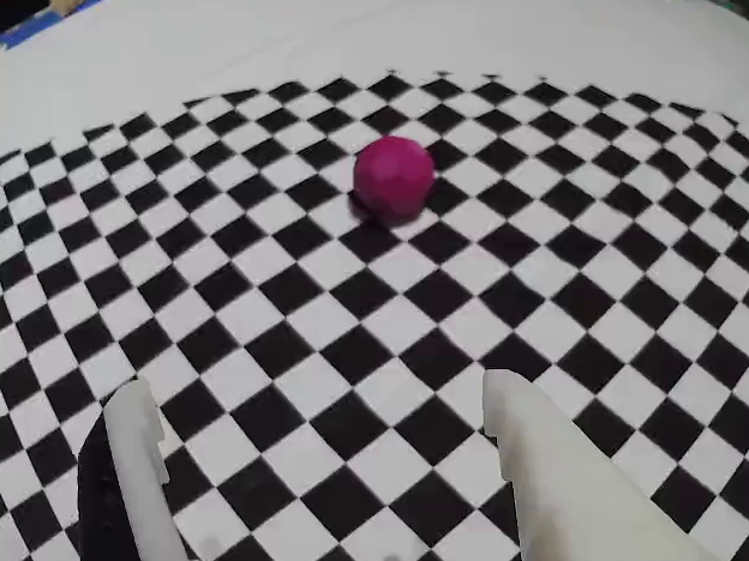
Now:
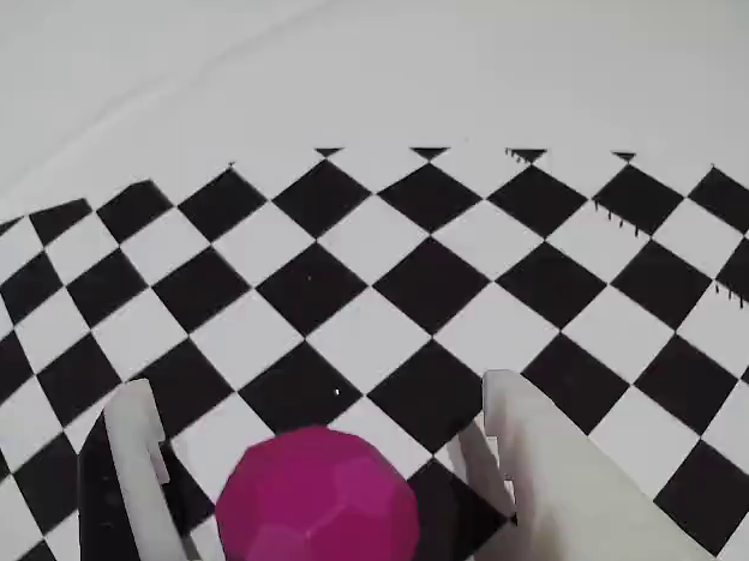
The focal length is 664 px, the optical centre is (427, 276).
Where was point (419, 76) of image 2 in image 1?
[438, 41]
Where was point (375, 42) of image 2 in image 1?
[414, 25]
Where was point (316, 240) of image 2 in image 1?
[388, 103]
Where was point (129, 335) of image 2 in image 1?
[294, 135]
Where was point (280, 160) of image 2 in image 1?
[368, 73]
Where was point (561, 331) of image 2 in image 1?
[500, 136]
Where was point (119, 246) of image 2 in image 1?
[283, 104]
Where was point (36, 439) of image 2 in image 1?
[240, 176]
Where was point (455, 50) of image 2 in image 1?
[458, 30]
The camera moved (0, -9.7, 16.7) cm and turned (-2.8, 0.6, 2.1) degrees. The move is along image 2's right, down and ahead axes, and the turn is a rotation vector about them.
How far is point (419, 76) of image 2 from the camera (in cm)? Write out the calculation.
Same point in image 1: (438, 41)
Lens distortion: too large to triangulate
Estimated depth ≈ 20.2 cm
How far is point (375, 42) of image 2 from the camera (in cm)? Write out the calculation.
Same point in image 1: (414, 25)
Lens distortion: too large to triangulate
Estimated depth ≈ 21.5 cm
